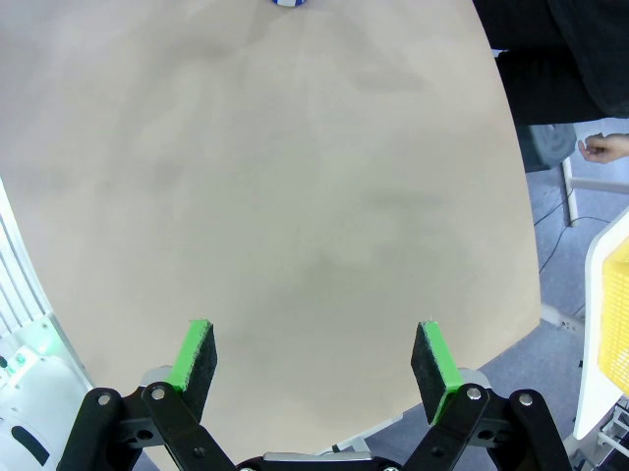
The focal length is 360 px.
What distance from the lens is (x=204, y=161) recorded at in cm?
32.2

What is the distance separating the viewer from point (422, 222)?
0.391 meters

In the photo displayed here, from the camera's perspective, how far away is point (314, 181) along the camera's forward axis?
35.2 centimetres

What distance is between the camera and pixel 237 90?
316mm

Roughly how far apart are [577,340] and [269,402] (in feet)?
7.507

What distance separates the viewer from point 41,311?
410mm

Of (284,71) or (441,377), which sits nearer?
(441,377)

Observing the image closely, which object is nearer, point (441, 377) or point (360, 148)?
point (441, 377)

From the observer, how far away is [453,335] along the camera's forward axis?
43.5cm

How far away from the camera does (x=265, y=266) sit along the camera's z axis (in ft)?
1.166

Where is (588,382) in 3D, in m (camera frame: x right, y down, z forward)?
(0.603, 0.310, 0.579)

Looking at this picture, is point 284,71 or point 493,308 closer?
point 284,71

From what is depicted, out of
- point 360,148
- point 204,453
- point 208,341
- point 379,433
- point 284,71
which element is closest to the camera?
point 204,453

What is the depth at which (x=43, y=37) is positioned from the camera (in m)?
0.248

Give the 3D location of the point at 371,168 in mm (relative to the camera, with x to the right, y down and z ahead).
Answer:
(58, -78, 364)

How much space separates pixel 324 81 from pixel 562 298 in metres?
1.992

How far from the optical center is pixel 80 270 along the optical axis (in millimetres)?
307

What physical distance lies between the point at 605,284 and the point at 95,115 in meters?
0.813

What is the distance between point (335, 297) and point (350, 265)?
0.039 m

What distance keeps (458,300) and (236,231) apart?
0.286m

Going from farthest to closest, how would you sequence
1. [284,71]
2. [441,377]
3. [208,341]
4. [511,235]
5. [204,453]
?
[511,235], [284,71], [208,341], [441,377], [204,453]

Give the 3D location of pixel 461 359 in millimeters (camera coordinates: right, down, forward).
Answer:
(201, 162, 447)

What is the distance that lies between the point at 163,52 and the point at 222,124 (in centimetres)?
9.8
